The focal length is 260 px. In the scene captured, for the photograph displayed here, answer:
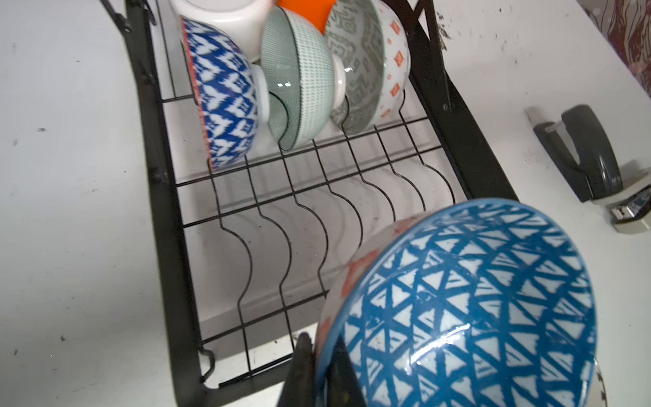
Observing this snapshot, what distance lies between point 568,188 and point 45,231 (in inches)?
22.15

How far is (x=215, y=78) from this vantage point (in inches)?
6.82

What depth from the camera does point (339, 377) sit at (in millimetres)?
73

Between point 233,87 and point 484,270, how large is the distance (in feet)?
0.606

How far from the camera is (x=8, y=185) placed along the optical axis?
0.784ft

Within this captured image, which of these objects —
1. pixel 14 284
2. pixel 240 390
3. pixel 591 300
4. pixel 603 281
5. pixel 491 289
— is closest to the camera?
pixel 591 300

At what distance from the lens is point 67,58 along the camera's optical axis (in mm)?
285

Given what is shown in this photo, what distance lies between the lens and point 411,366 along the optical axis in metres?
0.136

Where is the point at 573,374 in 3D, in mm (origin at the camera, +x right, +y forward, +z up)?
(102, 113, -66)

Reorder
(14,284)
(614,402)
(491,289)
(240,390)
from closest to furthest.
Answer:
1. (491,289)
2. (240,390)
3. (14,284)
4. (614,402)

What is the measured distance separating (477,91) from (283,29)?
27.5cm

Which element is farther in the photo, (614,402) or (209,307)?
(614,402)

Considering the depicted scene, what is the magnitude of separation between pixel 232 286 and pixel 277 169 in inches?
4.57

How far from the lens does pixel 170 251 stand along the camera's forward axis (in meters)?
0.195

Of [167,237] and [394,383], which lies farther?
[167,237]

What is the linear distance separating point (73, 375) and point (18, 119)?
0.797ft

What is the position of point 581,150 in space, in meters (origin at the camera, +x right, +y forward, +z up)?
(0.294, 0.308, 0.057)

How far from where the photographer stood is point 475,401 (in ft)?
0.423

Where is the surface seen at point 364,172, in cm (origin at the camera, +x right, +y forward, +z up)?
(4.2, 28.9, 3.3)

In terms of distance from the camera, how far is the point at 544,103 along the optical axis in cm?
36.6

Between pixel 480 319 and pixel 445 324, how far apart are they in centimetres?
1.6

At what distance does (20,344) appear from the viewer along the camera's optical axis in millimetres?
208

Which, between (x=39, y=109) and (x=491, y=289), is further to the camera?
(x=39, y=109)
